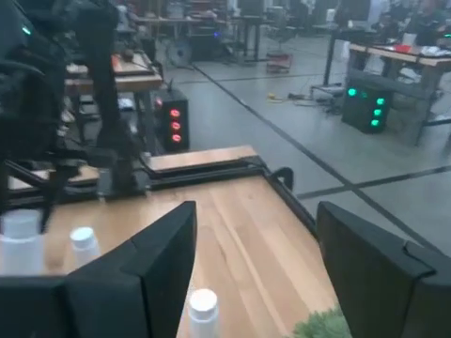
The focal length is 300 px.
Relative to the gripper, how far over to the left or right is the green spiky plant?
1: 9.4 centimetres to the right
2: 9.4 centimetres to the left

1: 9.4 centimetres to the right

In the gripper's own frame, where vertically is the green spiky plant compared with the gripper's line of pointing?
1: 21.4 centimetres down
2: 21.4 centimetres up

1: 21.4 centimetres down

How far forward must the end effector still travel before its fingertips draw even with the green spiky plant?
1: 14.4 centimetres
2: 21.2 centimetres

1: 14.4 centimetres

